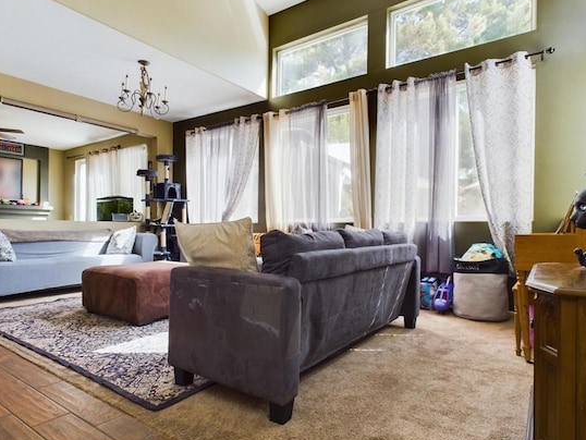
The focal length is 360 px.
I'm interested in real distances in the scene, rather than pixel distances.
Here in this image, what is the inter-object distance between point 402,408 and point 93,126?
5.87 meters

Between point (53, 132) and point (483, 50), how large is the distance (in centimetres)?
623

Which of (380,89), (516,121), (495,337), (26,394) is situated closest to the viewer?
(26,394)

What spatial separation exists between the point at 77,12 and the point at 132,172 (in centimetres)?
340

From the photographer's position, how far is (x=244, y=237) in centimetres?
189

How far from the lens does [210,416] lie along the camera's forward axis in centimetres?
155

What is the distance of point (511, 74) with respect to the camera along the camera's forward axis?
3506mm

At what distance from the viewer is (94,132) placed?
5.87 m

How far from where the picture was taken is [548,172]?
11.2 ft

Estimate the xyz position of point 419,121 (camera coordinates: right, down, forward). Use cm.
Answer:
(142, -110, 401)

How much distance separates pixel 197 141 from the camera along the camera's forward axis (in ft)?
20.2

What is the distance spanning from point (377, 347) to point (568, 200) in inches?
93.9

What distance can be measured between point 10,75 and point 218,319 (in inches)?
187

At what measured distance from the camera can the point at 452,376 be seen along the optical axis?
2012 mm

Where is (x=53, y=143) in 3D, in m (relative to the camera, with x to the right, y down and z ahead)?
(-4.29, -1.37, 6.39)

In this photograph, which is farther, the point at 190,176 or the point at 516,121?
the point at 190,176

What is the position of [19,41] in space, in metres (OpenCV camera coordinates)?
(-2.80, -1.82, 3.66)

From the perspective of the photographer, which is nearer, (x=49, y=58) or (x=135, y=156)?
(x=49, y=58)

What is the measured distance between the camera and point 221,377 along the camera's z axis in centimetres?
167

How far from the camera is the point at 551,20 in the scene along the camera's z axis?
11.2ft

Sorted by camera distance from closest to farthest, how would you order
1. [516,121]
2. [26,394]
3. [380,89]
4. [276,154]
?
[26,394], [516,121], [380,89], [276,154]

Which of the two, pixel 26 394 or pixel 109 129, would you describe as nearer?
pixel 26 394

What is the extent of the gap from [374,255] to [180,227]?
121 centimetres
